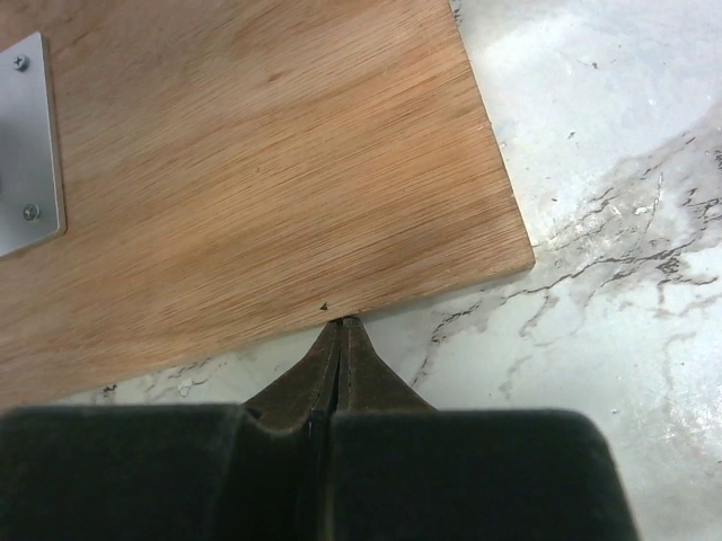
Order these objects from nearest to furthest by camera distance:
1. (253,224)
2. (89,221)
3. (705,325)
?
(705,325) < (253,224) < (89,221)

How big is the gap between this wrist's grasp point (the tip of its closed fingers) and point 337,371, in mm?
49

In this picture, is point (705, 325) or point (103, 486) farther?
point (705, 325)

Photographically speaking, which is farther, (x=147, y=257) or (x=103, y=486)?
(x=147, y=257)

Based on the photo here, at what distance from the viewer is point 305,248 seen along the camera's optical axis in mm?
152

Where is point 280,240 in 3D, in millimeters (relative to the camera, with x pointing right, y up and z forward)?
(-29, 11, 155)

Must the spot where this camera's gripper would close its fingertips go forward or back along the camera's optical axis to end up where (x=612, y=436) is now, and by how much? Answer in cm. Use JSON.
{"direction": "back", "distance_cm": 2.4}

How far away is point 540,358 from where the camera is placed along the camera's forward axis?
0.437 ft

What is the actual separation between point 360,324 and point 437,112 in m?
0.072

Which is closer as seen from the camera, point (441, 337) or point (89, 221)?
point (441, 337)

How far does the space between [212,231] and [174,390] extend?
0.064m

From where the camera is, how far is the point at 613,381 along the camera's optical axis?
0.415 feet

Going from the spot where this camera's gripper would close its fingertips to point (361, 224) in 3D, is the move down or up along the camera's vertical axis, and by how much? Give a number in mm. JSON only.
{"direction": "up", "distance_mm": 35}

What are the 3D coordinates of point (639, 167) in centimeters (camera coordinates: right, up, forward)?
(8.3, 3.2, 13.2)

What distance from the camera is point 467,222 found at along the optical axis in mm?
136

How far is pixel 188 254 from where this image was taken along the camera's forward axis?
165 millimetres

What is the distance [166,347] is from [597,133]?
165 mm

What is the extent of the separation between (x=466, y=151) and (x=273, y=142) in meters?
0.069

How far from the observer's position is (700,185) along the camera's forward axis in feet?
0.416

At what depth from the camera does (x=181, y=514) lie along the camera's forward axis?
0.029m

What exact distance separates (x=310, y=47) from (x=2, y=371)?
183 millimetres

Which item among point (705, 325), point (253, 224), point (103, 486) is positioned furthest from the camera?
point (253, 224)

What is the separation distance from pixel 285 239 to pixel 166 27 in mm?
108

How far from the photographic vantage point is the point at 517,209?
0.431 feet

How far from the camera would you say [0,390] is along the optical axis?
18.4 cm

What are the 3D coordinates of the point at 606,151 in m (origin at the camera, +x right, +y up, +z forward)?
(0.075, 0.038, 0.136)

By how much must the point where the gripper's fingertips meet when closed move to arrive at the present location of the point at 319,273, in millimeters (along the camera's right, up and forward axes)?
(-9, 20, 0)
